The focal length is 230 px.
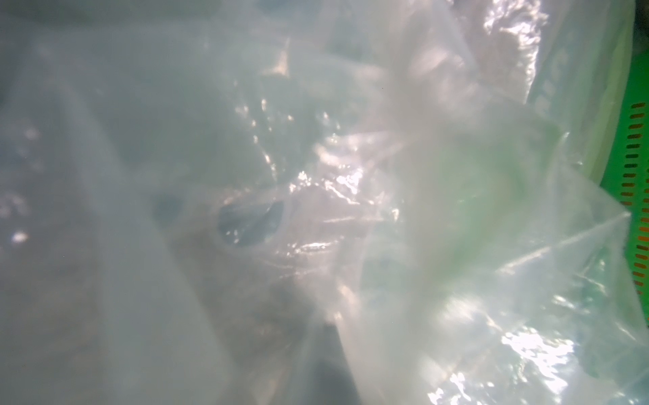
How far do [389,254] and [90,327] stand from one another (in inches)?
3.82

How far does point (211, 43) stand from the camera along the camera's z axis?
0.198 feet

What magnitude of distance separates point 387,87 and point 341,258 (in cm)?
5.9

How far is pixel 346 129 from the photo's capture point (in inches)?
3.02

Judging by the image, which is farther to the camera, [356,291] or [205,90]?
[356,291]

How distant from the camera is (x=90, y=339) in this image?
0.06 metres

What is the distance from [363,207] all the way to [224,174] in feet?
0.16

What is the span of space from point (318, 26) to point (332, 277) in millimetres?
78

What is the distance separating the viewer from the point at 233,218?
2.75 inches

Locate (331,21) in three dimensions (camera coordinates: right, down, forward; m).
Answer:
(0.003, -0.051, 0.067)

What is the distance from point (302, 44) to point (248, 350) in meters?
0.09

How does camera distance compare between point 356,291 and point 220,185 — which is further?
point 356,291

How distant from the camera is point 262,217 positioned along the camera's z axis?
72 millimetres

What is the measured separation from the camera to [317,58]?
0.227 ft

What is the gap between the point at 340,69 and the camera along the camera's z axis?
0.07 meters

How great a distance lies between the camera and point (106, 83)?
0.186 feet

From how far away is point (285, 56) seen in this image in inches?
2.59

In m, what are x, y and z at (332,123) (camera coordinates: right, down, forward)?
(0.004, -0.025, 0.074)

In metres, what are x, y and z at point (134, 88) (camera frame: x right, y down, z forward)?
(-0.048, -0.028, 0.058)
